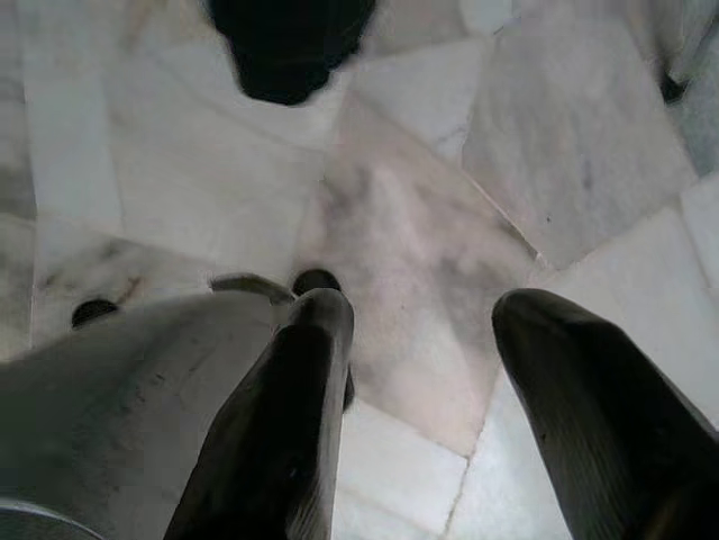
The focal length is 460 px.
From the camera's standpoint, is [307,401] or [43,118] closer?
[307,401]

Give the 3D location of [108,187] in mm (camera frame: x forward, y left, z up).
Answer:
(617, 342, 105)

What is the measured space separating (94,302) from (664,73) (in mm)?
830

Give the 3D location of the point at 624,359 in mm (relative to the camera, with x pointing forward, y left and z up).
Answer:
(67, -39, -14)

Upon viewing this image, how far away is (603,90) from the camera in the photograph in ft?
2.02

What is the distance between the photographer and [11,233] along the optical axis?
2.030 feet

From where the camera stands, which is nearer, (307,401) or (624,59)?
(307,401)

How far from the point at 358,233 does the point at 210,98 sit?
270 mm

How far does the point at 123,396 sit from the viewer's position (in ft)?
0.38

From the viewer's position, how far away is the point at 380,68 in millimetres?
612

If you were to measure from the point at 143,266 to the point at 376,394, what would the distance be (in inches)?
14.23

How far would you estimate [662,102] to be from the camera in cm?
61.7

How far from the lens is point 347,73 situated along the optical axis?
0.61m

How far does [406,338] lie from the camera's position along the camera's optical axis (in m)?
0.62

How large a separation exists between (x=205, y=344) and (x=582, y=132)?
618 millimetres

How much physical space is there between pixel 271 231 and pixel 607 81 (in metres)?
0.50

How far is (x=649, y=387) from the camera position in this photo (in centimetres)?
6.3

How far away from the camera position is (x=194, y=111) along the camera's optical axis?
613 mm

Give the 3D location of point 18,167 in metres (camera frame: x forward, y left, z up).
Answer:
(0.620, 0.467, 0.133)

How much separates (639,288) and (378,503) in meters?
0.46

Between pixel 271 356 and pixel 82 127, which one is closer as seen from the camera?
pixel 271 356
